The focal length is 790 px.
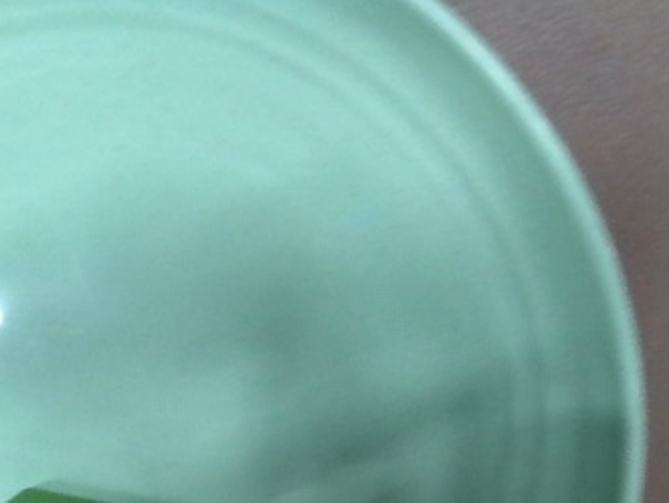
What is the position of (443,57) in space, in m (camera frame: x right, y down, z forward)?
(0.017, -0.030, 0.127)

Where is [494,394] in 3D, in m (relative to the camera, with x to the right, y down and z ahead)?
(0.031, 0.028, 0.149)

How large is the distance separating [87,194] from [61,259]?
0.046 feet

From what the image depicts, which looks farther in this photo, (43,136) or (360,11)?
(43,136)

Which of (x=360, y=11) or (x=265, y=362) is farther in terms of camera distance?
(x=265, y=362)

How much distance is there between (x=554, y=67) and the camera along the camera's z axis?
0.483 feet

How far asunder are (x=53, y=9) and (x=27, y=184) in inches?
1.28

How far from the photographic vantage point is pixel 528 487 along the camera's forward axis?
0.146 metres

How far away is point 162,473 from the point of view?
160 mm

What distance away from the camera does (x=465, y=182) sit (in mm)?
141

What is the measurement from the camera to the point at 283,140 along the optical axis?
0.150 metres

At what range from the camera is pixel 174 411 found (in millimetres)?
159

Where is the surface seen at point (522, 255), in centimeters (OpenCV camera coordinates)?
(3.4, 0.1, 13.9)

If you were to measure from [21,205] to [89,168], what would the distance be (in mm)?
16

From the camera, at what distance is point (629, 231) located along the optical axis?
149 mm

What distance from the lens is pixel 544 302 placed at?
0.455 feet

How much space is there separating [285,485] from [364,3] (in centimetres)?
9.3

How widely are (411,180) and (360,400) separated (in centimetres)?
4.4

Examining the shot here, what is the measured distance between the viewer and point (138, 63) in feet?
0.495

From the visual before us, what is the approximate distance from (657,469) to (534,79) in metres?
0.082
